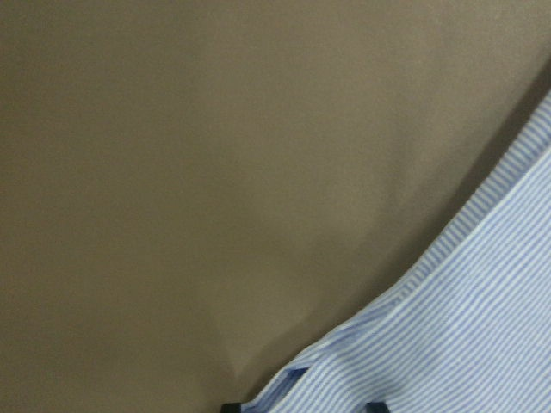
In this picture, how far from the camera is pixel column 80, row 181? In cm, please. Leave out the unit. 14.7
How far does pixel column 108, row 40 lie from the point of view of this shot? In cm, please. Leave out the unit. 14.4
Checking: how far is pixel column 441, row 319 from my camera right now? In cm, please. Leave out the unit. 14.7
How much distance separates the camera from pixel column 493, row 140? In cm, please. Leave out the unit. 15.3
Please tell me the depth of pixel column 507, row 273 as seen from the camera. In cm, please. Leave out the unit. 14.8
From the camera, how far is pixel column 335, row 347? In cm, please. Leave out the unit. 15.0
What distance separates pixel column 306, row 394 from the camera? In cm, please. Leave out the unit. 15.1
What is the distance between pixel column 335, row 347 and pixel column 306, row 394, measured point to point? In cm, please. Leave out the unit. 2.1
